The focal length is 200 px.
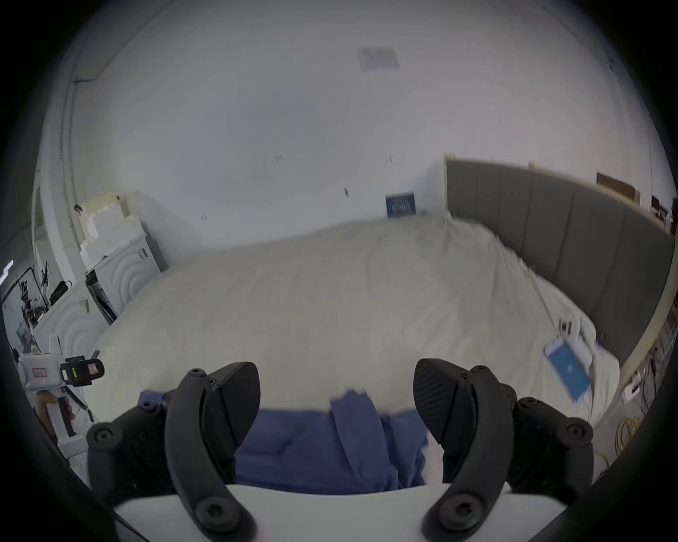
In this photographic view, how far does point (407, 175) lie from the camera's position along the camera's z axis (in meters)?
1.041

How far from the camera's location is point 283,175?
1046 mm

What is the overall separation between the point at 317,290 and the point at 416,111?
1.113 m

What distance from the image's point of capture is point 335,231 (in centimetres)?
104.8

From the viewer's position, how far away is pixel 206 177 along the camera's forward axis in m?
1.018

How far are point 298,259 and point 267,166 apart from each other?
0.645 meters

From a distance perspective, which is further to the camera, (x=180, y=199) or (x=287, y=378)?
(x=180, y=199)

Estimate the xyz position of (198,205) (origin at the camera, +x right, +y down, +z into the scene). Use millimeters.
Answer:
(-962, -452, 1110)

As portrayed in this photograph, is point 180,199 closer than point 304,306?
No

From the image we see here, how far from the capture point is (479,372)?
66mm

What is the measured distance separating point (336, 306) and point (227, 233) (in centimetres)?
107.7

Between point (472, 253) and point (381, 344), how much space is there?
0.453 meters

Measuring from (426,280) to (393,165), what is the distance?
79.6 centimetres

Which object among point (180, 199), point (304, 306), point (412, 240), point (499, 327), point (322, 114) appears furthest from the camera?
point (180, 199)

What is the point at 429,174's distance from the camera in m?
1.028

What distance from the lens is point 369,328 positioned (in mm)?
439

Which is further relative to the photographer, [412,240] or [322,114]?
[322,114]

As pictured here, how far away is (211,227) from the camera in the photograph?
119.2 cm

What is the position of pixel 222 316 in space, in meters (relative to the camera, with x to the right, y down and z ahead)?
(-0.368, 0.143, 0.556)

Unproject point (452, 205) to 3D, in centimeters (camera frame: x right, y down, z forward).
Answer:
(60.4, -35.5, 92.7)

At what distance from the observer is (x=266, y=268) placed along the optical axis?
0.797 meters

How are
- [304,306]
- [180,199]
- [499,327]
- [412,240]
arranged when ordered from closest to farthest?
[499,327]
[304,306]
[412,240]
[180,199]

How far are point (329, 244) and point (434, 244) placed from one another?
448 millimetres
